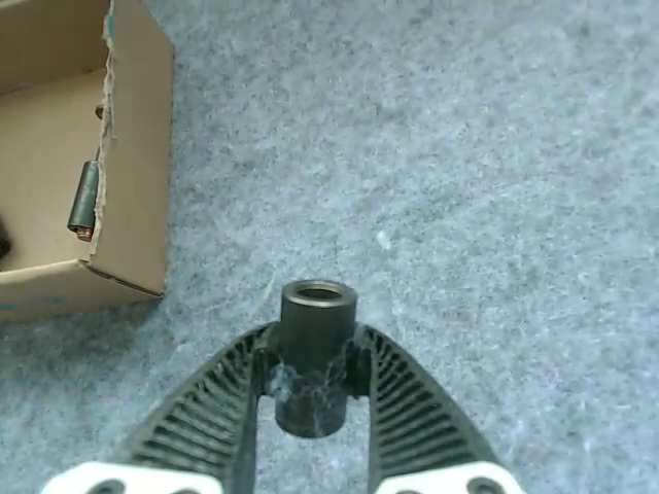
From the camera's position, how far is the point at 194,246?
225mm

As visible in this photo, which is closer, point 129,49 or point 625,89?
point 625,89

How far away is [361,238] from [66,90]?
208 mm

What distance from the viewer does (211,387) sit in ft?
0.32

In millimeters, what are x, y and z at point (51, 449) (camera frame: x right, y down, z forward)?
(-131, 91, 209)

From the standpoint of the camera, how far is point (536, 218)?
19.0 cm

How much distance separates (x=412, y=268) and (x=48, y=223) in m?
0.20

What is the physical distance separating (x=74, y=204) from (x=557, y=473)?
0.778 ft

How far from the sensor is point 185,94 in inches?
10.10

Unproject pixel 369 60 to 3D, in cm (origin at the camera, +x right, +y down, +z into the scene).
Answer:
(1.4, -9.4, 23.3)

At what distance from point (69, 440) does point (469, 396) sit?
17.6 centimetres

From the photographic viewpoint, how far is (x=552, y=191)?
0.631 feet

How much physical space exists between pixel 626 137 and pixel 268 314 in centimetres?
16.8

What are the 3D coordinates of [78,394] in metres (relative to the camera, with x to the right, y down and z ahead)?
(-0.121, 0.068, 0.214)

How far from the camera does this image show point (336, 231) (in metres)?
0.21

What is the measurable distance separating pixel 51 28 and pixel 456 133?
0.22m

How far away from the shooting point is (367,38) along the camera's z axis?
0.780ft

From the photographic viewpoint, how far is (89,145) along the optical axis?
260mm

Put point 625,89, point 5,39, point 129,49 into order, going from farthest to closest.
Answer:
point 5,39 > point 129,49 > point 625,89

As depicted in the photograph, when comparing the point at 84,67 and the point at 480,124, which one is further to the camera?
the point at 84,67

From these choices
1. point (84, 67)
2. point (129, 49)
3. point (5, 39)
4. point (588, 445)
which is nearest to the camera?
point (588, 445)

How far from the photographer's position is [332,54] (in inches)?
9.45

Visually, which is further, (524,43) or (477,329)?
(524,43)
